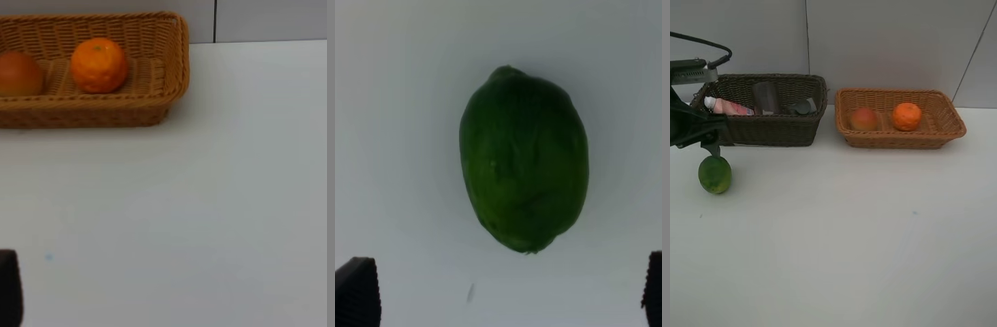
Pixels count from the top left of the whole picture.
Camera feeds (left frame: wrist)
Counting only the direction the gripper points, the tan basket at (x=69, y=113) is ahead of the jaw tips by 15.8 inches.
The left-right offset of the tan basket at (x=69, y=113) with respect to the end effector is 4.4 inches left.
